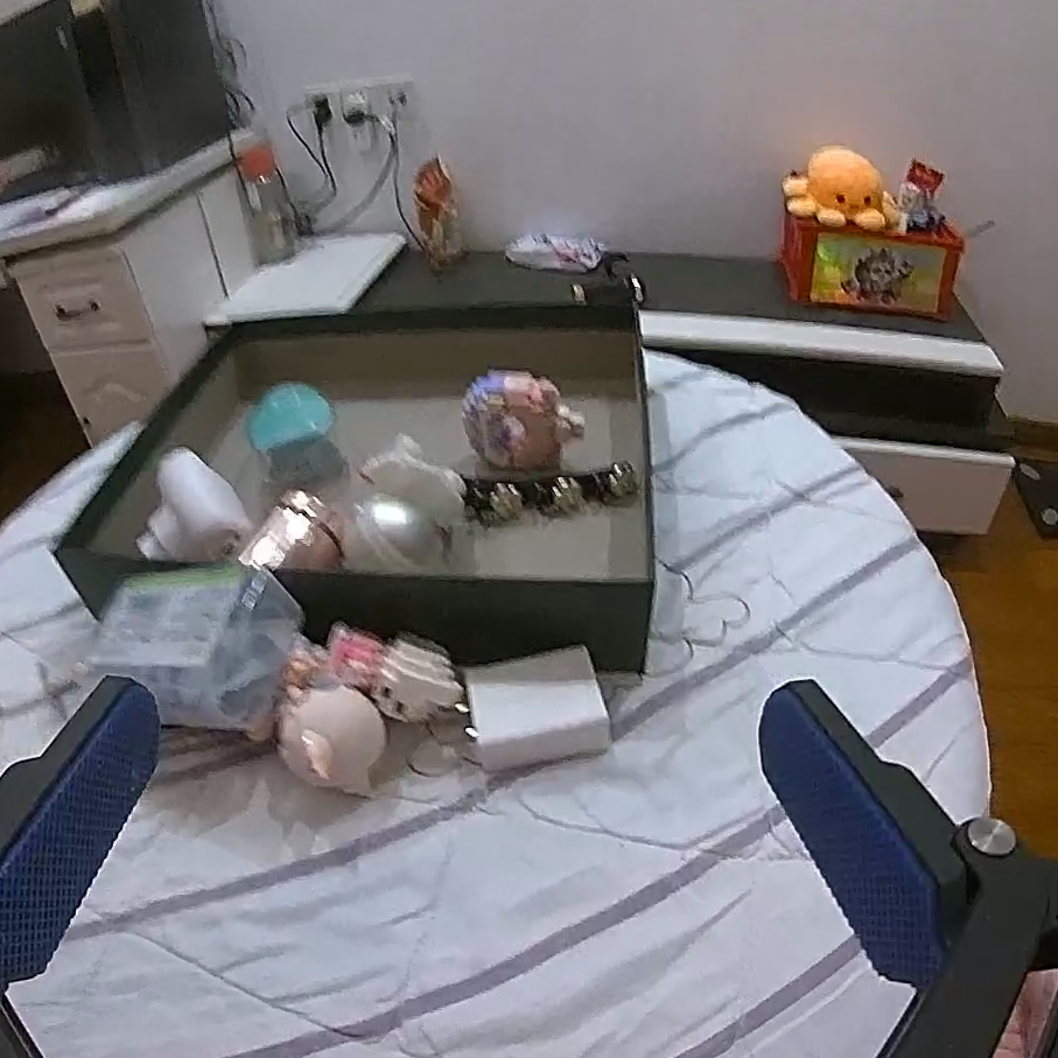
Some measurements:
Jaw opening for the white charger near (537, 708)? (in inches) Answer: 2 inches
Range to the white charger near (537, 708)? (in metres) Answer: 0.26 metres
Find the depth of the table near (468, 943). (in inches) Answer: 8 inches
